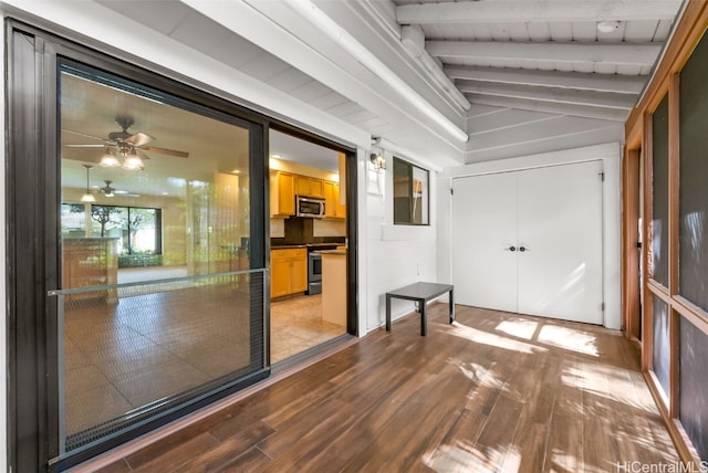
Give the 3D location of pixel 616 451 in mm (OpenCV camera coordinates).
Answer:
(1405, 1151, 1640)

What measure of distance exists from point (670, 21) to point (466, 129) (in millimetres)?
2624

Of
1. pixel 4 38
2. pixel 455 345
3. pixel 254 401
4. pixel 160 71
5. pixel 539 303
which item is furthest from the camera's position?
pixel 539 303

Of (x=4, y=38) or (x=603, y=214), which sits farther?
(x=603, y=214)

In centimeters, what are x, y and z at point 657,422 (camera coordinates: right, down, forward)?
(185, 114, 187)

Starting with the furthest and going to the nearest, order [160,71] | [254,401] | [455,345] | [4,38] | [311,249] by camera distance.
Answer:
[311,249] > [455,345] > [254,401] > [160,71] > [4,38]

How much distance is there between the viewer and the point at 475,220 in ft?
15.3

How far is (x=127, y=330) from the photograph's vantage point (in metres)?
1.74

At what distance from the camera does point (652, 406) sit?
2.05 m

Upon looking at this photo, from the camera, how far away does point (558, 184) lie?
13.1 feet

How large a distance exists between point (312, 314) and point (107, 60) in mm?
3530

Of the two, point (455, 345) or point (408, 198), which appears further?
point (408, 198)

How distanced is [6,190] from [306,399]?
6.51 feet

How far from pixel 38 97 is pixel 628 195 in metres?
4.84

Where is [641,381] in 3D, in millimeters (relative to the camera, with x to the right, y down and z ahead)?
(2233, 1131, 2385)

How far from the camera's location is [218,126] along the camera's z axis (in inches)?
85.7

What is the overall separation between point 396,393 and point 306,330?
1.64 meters

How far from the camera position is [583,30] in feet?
8.10

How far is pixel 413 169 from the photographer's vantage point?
4598mm

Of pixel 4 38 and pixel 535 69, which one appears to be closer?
pixel 4 38

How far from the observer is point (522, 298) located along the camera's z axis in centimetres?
431

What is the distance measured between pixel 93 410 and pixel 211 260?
3.28 feet

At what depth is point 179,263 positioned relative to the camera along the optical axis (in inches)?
78.2
